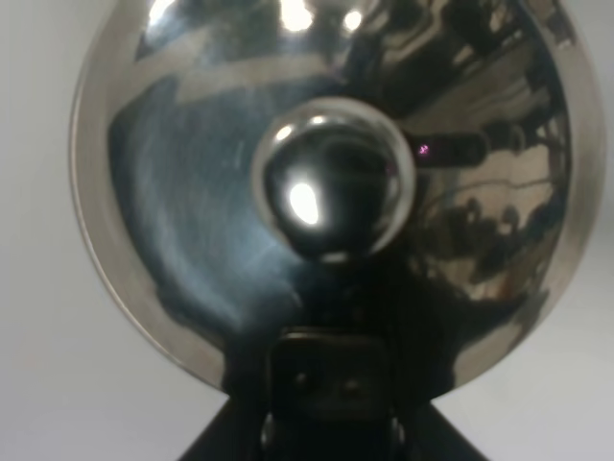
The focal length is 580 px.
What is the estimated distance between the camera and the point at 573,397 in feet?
0.816

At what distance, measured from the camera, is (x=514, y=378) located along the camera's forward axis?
0.268 metres

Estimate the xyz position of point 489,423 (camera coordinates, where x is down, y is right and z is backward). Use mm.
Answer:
(96, 90, -299)

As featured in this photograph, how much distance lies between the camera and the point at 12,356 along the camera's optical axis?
0.279 m

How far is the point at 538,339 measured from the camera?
24.6cm

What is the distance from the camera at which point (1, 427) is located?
275 millimetres

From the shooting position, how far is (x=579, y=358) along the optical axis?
0.236m

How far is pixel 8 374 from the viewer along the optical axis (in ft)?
0.914

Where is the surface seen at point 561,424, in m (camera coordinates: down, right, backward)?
(0.084, 0.111, -0.262)

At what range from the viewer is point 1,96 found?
0.285 metres

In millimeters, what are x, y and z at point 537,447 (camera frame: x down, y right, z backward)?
(102, 108, -283)

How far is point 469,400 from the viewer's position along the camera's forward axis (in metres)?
0.301
